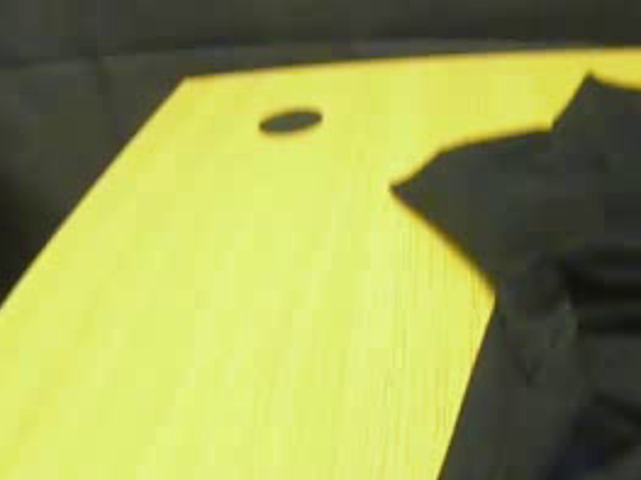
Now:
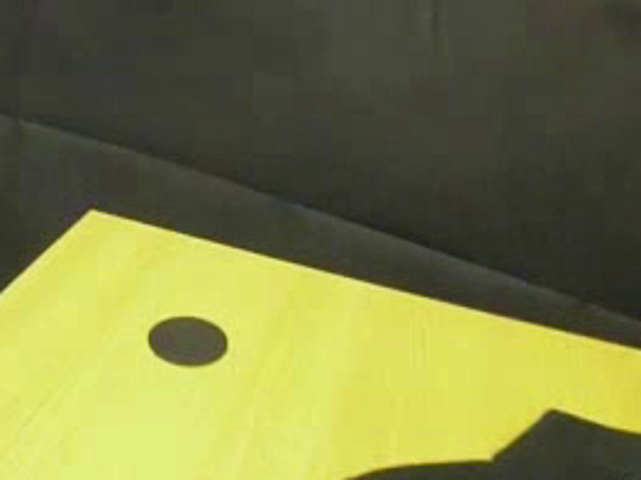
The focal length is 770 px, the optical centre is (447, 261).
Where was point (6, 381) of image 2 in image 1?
[165, 177]
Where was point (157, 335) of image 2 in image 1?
[263, 125]
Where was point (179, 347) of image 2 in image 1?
[283, 126]
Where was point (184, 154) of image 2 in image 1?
[250, 33]
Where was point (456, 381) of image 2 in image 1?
[523, 98]
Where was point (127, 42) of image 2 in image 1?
out of view
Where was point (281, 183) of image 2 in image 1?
[338, 29]
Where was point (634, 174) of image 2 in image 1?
out of view
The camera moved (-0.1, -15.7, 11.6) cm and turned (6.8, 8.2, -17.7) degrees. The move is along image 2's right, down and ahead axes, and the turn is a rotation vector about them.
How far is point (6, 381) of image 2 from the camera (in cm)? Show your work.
In image 1: (165, 177)
Lens distortion: too large to triangulate
Depth by eye ≈ 38.9 cm
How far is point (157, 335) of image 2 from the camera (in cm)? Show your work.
In image 1: (263, 125)
Lens distortion: too large to triangulate
Depth by eye ≈ 47.4 cm
